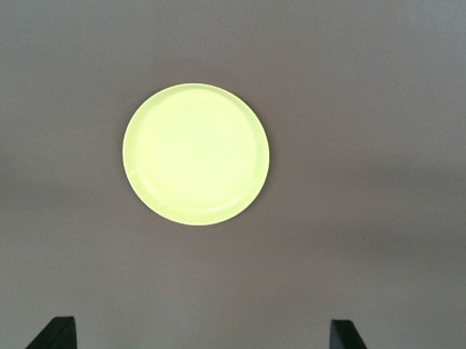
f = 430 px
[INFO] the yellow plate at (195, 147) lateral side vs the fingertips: Left.
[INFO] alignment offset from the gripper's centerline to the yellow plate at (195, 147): Left by 1.5 inches; up by 1.9 inches.
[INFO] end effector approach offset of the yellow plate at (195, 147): 15.7 inches.
